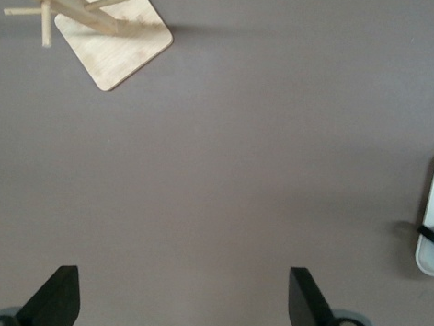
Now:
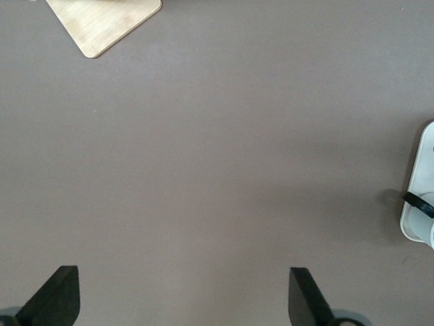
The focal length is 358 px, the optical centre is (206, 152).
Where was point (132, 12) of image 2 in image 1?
[145, 47]
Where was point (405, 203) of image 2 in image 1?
[421, 236]
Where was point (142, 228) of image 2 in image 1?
[153, 256]
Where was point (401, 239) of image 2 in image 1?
[416, 273]
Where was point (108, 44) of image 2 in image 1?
[122, 78]
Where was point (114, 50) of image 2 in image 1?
[127, 83]
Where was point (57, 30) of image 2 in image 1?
[74, 65]
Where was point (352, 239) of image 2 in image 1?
[365, 271]
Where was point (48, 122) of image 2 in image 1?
[65, 151]
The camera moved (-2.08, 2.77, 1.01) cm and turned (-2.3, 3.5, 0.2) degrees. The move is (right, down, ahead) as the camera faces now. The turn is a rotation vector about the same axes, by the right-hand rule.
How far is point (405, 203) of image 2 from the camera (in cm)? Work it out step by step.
In image 1: (421, 236)
Lens distortion: small
With the camera's turn undone = (421, 236) rotated by (2.3, -3.5, -0.2) degrees = (391, 218)
Shift in y = 218 - 203 = 15 px
Pixels from centre = 218 - 152 = 66 px
Depth = (focal length * move down - pixels from centre * move ahead) / shift = (358 * 2.77 - 66 * 1.01) / 15 = (991.66 - 66.66) / 15 = 925 / 15 = 61.7 cm
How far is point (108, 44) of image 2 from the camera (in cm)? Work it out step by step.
In image 1: (122, 78)
Lens distortion: small
With the camera's turn undone = (122, 78) rotated by (2.3, -3.5, -0.2) degrees = (97, 62)
Shift in y = 62 - 44 = 18 px
Pixels from centre = 62 - 152 = -90 px
Depth = (focal length * move down - pixels from centre * move ahead) / shift = (358 * 2.77 - (-90) * 1.01) / 18 = (991.66 - (-90.9)) / 18 = 1082.56 / 18 = 60.1 cm
